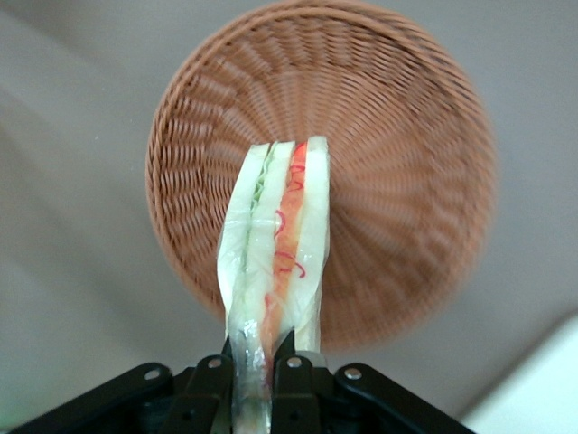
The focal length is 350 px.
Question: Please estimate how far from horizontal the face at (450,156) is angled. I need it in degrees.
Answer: 53

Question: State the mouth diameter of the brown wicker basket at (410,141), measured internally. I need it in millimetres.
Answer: 273

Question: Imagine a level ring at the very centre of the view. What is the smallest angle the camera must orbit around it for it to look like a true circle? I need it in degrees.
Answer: 16

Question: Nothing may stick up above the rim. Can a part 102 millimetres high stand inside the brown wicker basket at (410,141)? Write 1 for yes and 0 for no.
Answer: 0

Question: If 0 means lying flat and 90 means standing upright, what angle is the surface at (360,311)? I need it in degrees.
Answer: 48

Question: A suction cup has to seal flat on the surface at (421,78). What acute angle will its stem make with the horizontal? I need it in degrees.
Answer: 26

